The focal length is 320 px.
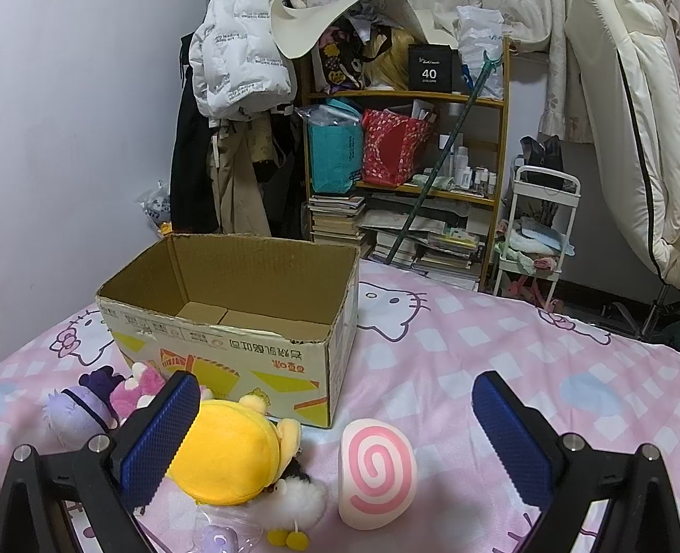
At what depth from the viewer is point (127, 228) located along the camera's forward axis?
43.36 inches

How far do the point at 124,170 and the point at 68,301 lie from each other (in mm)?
568

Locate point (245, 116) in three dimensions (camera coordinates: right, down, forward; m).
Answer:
(-0.337, -0.577, 1.032)

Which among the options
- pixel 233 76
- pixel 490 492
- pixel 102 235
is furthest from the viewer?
pixel 102 235

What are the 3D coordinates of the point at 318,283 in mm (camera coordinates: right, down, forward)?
(-23, 7, 357)

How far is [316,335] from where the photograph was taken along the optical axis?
371 millimetres

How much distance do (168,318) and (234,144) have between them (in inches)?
39.98

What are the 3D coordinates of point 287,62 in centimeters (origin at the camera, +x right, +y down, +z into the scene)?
(-15.6, -64.2, 81.0)

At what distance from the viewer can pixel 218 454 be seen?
0.578 feet

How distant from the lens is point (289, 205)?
1.282 metres

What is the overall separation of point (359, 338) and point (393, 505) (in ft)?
0.726

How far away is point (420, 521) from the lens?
0.191m

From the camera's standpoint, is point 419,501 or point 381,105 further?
point 381,105

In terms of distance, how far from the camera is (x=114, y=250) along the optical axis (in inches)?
42.39

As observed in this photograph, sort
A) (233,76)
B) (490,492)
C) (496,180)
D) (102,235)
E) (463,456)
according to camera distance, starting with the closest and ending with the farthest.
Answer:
(490,492) → (463,456) → (233,76) → (496,180) → (102,235)

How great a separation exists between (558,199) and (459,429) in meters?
0.722

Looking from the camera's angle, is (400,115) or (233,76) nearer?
(233,76)

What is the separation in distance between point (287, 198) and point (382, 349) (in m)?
1.038

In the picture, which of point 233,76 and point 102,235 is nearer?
point 233,76

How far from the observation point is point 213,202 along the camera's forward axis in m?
1.141

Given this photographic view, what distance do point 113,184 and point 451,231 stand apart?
4.221 ft

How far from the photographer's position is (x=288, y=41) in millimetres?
770

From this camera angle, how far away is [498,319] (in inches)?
16.30
